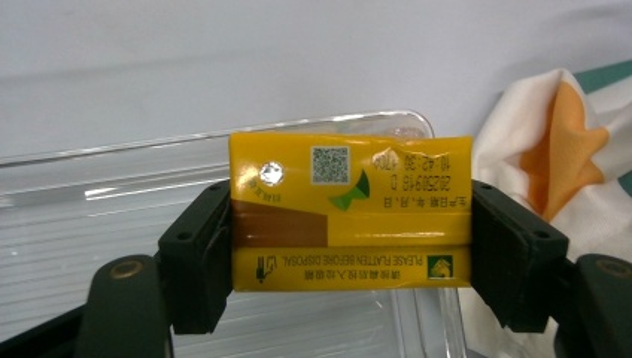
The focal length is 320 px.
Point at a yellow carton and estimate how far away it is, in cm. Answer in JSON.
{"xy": [352, 211], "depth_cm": 8.2}
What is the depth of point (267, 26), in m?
0.20
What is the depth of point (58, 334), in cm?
6.2
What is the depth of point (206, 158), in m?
0.19
